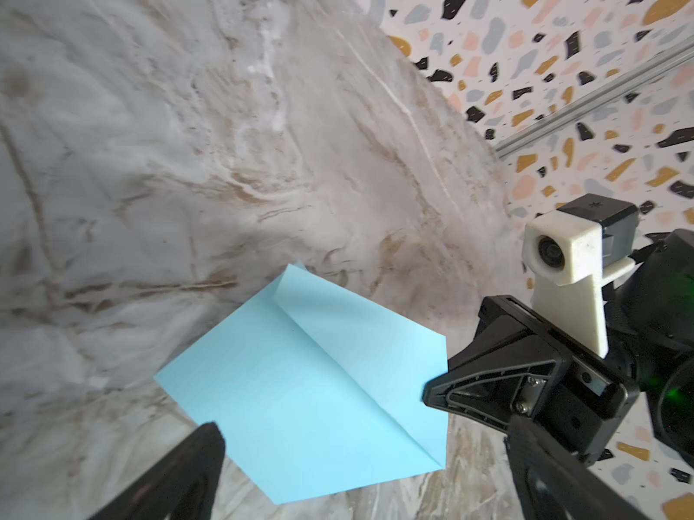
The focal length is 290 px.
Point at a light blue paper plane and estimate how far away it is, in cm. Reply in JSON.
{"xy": [309, 374], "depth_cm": 13.6}
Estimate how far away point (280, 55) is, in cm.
26.4
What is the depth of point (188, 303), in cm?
16.7
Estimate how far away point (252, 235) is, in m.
0.205
